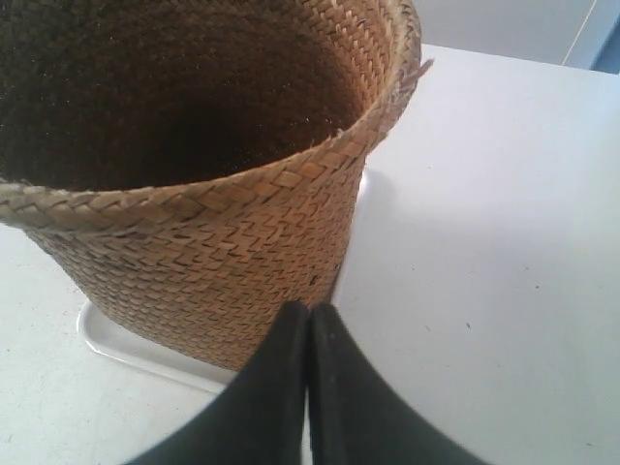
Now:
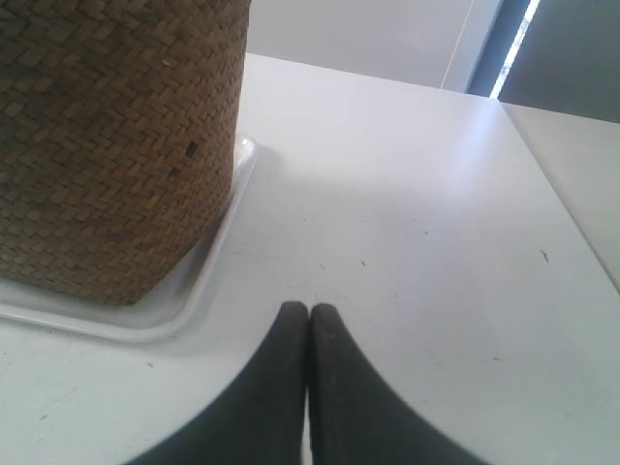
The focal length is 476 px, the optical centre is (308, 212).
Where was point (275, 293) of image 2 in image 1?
[382, 357]
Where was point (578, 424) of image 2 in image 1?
out of view
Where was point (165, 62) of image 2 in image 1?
[293, 252]
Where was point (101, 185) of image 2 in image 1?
[244, 325]
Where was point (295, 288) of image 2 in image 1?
[402, 353]
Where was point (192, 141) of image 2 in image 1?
[314, 276]
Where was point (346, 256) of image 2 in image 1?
[451, 316]
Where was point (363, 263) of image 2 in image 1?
[468, 326]
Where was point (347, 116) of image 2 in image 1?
[465, 123]
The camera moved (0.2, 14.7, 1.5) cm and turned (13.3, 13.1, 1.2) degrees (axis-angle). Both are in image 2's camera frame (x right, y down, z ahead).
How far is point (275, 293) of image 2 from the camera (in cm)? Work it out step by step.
Match in image 1: (382, 357)
Lens distortion: small
Without the rotation = (382, 357) rotated by (-13.3, -13.1, -1.2) degrees = (279, 487)
Shift in y = 487 - 293 = 194 px
Pixels from centre = 487 - 212 = 275 px
Depth = (focal length * move down - pixels from centre * move ahead) / shift = (476 * 14.7 - 275 * 1.5) / 194 = (6997.2 - 412.5) / 194 = 6584.7 / 194 = 33.9 cm
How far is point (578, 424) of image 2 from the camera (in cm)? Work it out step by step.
Match in image 1: out of view, so can't triangulate
Depth by eye ~ 29.3 cm
